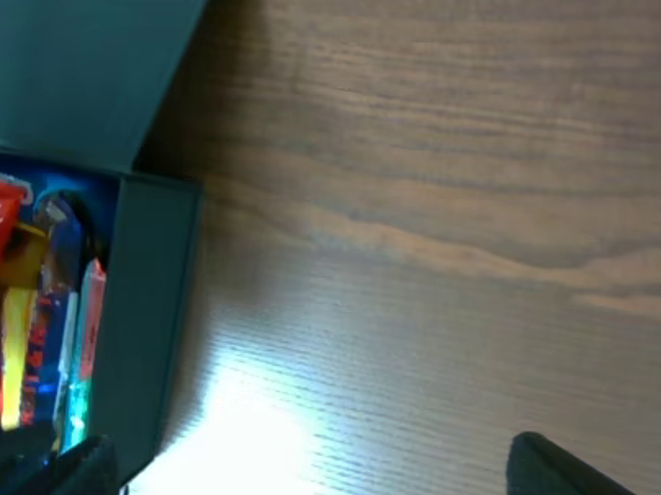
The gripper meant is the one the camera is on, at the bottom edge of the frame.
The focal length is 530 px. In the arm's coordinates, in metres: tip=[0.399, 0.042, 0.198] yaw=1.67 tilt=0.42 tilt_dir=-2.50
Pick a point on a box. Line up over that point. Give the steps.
Box: at (25, 72)
Spot straight below the gripper: (390, 317)
Gap right in the image ~ -0.178 m
Gap up in the image ~ 0.127 m
Image right, in the arm's axes = (cos(yaw), sin(yaw)) = (cos(1.67), sin(1.67)) = (-0.099, 0.995)
Image up, in the arm's axes = (-sin(yaw), cos(yaw)) = (-0.995, -0.099)
Move = gap right * image right + gap up * image up = -0.178 * (-0.099, 0.995) + 0.127 * (-0.995, -0.099) = (-0.109, -0.190) m
New position = tip + move = (0.399, 0.042) + (-0.109, -0.190) = (0.290, -0.148) m
Distance to move = sqrt((-0.109)**2 + (-0.190)**2) = 0.219 m
Lined up before moving (within 0.02 m)? 0.219 >= 0.02, so no
